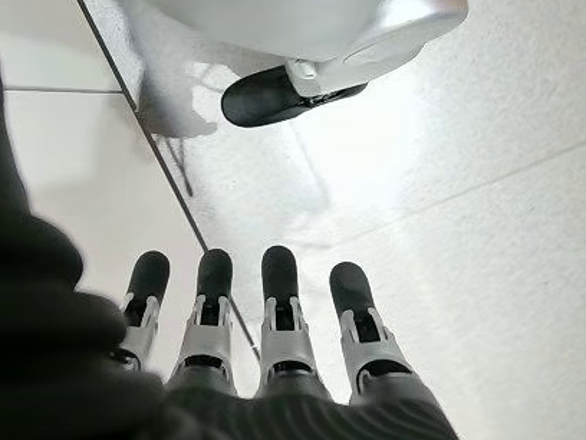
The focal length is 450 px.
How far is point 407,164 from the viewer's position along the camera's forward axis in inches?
22.83

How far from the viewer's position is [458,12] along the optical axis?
0.247 meters

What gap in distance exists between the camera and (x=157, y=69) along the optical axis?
51.9cm

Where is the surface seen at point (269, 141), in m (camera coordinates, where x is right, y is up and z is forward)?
(-0.030, 0.099, 0.558)

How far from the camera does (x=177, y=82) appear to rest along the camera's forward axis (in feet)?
1.726

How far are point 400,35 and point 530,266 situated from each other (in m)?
0.474

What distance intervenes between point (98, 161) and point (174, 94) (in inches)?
8.06

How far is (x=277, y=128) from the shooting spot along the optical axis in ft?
1.819

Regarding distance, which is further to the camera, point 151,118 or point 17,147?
point 151,118

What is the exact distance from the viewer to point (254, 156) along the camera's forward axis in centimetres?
56.1

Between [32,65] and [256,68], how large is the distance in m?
0.280

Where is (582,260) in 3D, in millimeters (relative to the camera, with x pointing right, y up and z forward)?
(348, -45, 630)

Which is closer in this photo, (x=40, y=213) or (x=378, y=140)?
(x=40, y=213)

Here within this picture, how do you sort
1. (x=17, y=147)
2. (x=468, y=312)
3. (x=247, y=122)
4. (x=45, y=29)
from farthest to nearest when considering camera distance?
(x=468, y=312), (x=247, y=122), (x=45, y=29), (x=17, y=147)

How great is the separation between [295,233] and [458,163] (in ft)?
0.709

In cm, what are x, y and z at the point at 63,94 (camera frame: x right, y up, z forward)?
(-18.5, 10.1, 33.7)

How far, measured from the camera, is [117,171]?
38.8cm

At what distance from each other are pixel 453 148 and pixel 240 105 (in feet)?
0.865

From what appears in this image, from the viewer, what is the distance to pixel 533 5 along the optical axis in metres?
0.540

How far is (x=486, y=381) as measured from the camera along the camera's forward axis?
26.34 inches

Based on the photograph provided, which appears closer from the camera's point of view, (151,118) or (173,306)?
(173,306)

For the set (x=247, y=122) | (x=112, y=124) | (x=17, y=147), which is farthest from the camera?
(x=247, y=122)

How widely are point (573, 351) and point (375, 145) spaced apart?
368mm
